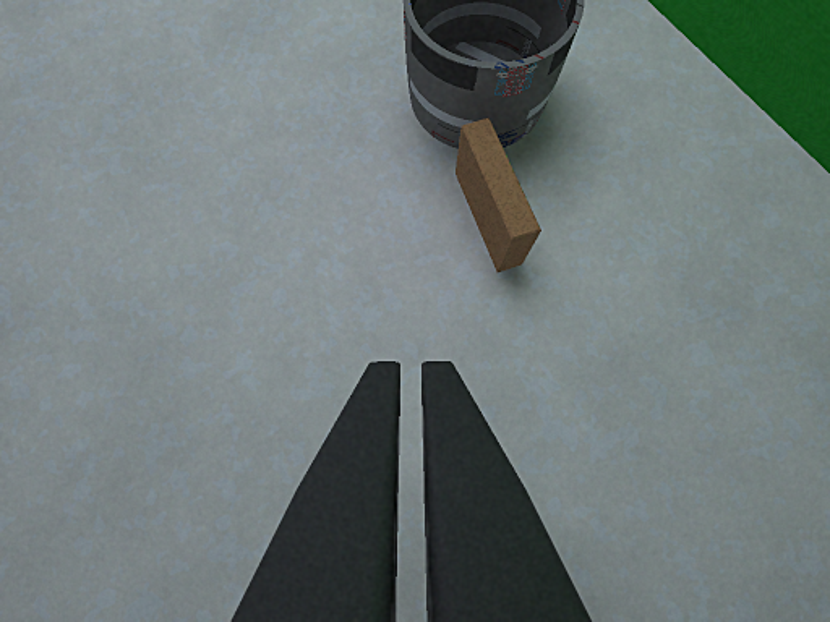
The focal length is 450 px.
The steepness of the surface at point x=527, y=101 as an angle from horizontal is 88 degrees.
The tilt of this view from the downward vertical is 16 degrees.
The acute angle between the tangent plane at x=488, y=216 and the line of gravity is 0 degrees.
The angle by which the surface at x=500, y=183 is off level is 1 degree.
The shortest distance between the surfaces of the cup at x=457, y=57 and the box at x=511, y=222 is 0.008 meters.
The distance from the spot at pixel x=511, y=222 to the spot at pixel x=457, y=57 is 0.080 meters.
